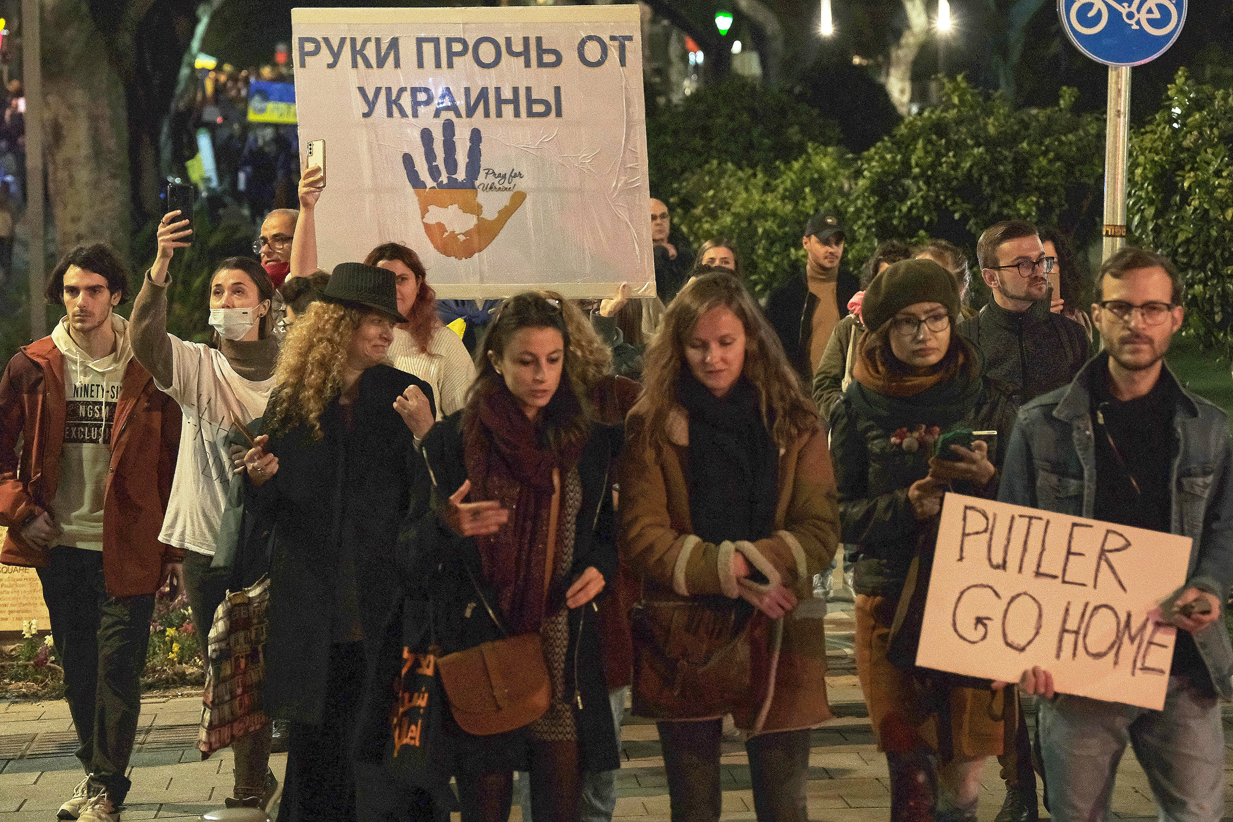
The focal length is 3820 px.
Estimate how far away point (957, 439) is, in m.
8.244
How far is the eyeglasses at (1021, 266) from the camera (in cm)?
1140.0
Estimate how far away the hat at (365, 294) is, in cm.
940.0
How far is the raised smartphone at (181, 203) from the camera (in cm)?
1100.0
